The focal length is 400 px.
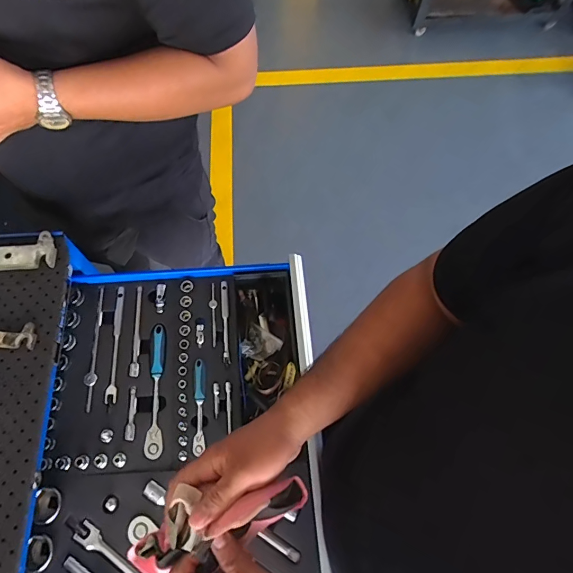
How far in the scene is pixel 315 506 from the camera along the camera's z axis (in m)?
0.519

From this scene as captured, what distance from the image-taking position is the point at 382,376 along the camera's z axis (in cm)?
43.4

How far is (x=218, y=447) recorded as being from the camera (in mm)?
396

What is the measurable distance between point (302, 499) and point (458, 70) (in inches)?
103.41

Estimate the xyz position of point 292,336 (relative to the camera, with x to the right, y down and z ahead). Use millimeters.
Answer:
(7, 75, 616)

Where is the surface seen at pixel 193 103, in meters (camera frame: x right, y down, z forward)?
(-0.128, -0.251, 0.522)

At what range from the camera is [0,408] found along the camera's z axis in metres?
0.492

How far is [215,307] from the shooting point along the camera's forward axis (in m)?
0.641

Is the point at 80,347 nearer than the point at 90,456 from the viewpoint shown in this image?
No

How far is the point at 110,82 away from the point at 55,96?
6.6cm

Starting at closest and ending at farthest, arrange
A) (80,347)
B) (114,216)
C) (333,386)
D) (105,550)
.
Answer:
(333,386)
(105,550)
(80,347)
(114,216)

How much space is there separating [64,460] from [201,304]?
28.8 centimetres

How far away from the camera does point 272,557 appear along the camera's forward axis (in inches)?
20.60

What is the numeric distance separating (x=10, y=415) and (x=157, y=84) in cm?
46.1

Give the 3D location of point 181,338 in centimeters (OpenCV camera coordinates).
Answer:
(-16.5, 8.1, 61.7)

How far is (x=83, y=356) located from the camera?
1.981ft

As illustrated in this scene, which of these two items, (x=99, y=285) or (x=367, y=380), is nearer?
(x=367, y=380)

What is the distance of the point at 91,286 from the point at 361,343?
461 mm

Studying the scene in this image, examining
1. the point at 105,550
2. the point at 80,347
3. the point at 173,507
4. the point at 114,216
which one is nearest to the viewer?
the point at 173,507

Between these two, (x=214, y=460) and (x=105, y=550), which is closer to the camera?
(x=214, y=460)

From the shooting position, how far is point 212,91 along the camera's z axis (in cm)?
51.4

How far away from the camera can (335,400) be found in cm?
42.0

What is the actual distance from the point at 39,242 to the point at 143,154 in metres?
0.215
